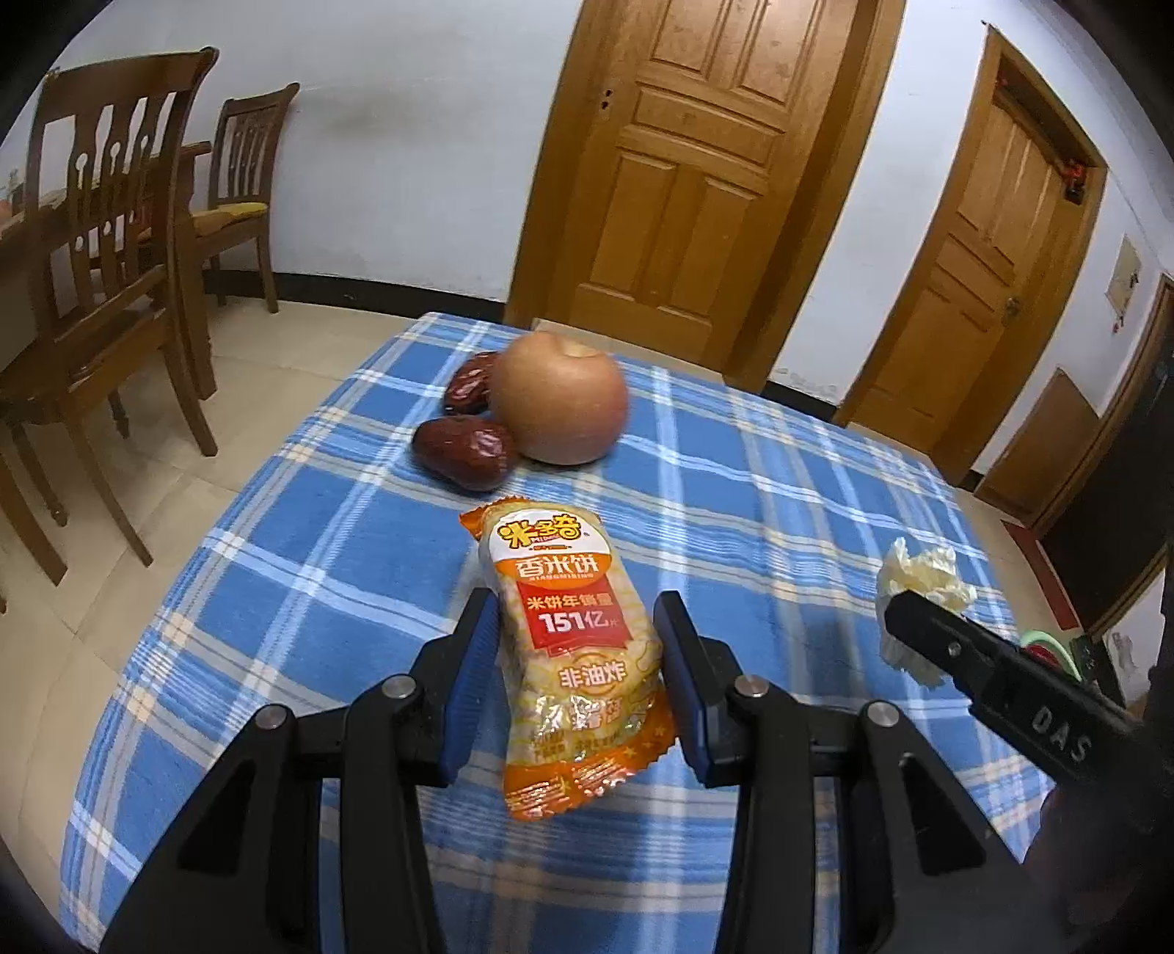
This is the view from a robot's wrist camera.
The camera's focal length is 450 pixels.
Leaving out the nearer of the snack packet @ (571,657) and the big apple @ (560,398) to the camera, is the big apple @ (560,398) the one left? yes
In a nearest-first ordering of the snack packet @ (571,657) and the big apple @ (560,398) by distance from the camera, would placing the big apple @ (560,398) second be correct or wrong? correct
Which is safer from a crop that removes the top part of the photo, the snack packet @ (571,657) or the big apple @ (560,398)? the snack packet
